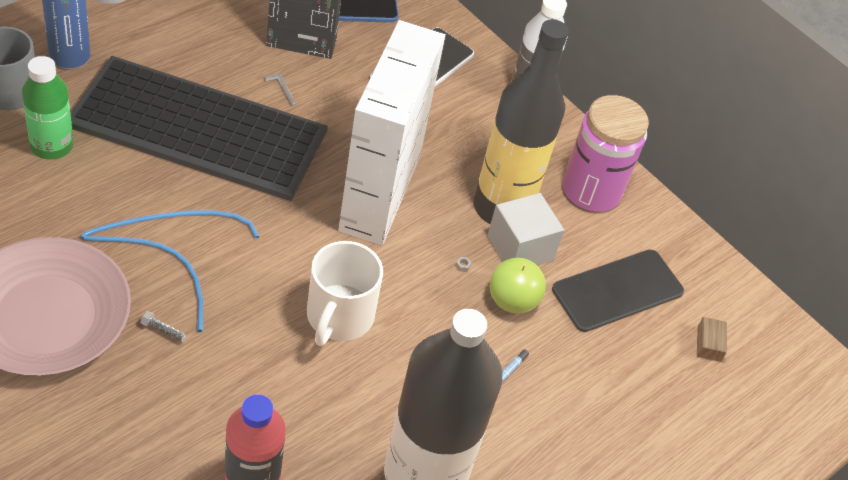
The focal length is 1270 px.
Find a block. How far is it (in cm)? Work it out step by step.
Position in the image: (526, 230)
Opposite edges: (491, 241), (559, 222)
Apparent span = √((559 - 491)² + (241 - 222)²) = 71 px
Actual span ≈ 9.0 cm
Depth = focal length × actual span / apparent span = 1270 × 9.0 / 71 = 161.0 cm
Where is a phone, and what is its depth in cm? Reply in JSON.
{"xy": [617, 290], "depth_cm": 154.0}
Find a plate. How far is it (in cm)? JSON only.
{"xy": [58, 305], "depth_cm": 142.0}
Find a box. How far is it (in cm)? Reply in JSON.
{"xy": [389, 131], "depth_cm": 139.0}
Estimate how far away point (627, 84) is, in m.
1.935
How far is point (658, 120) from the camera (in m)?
1.917
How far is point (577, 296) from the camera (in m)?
1.525
